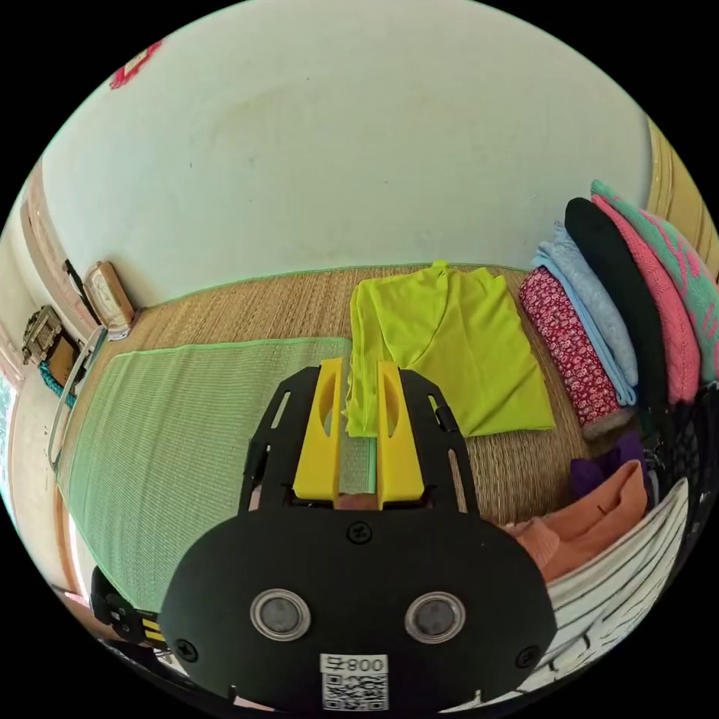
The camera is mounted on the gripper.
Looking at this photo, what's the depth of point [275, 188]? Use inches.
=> Around 13.7 in.
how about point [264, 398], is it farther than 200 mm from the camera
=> Yes.
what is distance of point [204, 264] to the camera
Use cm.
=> Around 48.4 cm.
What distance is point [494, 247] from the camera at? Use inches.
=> Around 16.5 in.
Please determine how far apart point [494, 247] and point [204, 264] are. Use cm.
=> Around 77.4 cm.
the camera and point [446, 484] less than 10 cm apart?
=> Yes.
